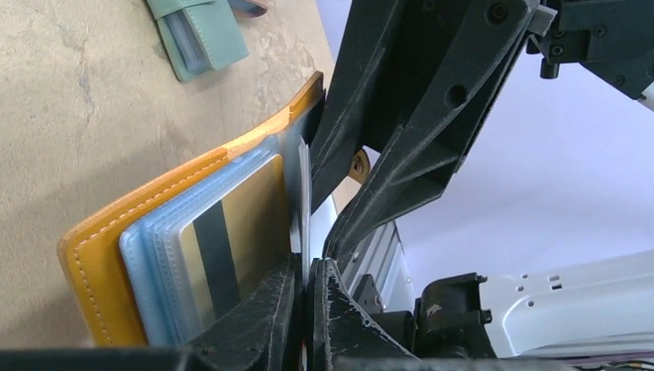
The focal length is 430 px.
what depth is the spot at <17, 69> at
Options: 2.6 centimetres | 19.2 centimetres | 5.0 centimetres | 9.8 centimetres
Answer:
19.2 centimetres
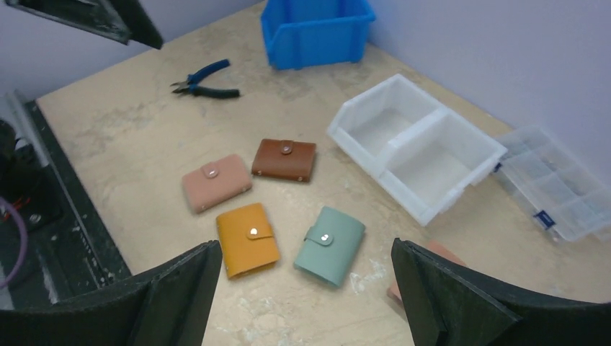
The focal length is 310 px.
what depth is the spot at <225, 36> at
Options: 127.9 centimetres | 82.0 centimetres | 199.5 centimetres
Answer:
82.0 centimetres
